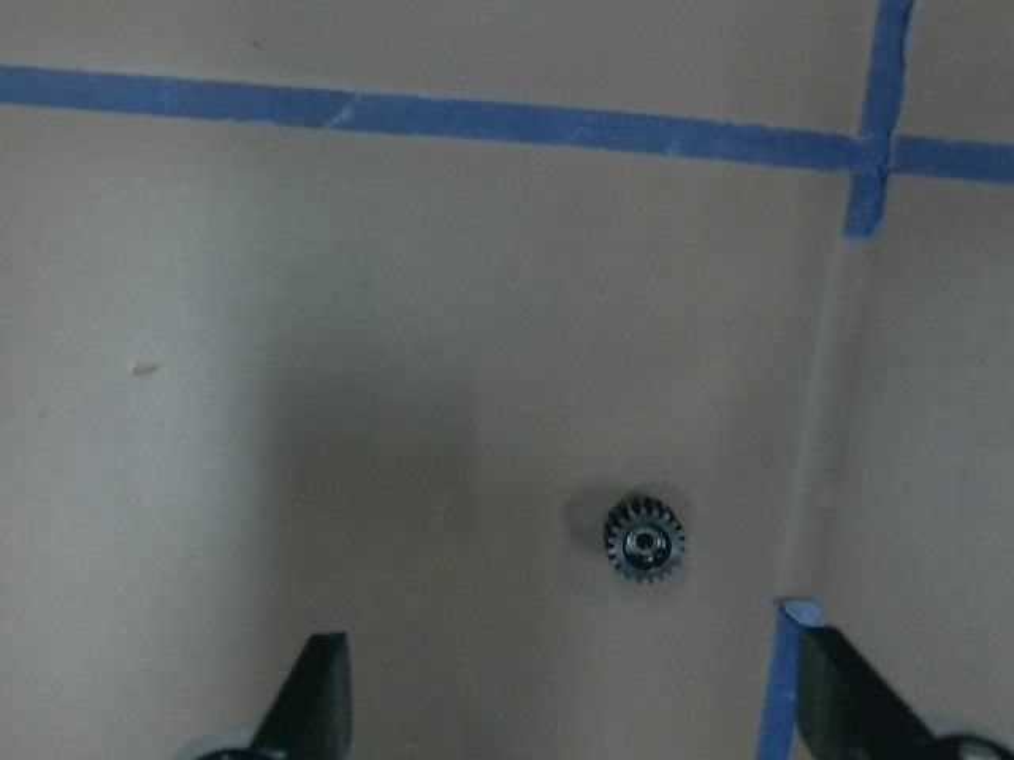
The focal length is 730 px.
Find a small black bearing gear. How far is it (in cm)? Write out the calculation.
Location: (645, 539)
Endpoints: (617, 503), (668, 574)
Size in pixels = √((668 - 617)² + (574 - 503)²) = 87 px
Physical size ≈ 2.4 cm
Distance from the camera = focal length × physical size / size in pixels = 730 × 2.4 / 87 = 20.1 cm
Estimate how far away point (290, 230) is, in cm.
19.9
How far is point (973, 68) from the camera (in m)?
0.19
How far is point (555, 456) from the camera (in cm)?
20.6
